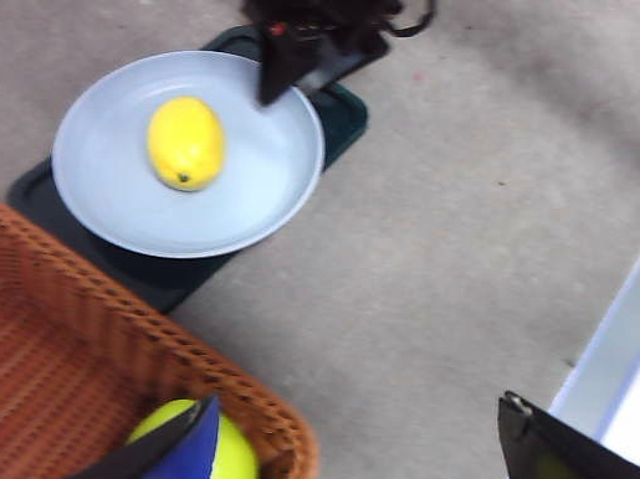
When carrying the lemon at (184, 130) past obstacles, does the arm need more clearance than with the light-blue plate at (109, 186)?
no
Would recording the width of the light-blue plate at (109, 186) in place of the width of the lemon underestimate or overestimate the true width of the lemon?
overestimate
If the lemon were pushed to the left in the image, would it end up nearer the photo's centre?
no
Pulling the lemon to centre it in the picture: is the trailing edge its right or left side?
left
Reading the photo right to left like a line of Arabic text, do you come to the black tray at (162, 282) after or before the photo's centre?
after
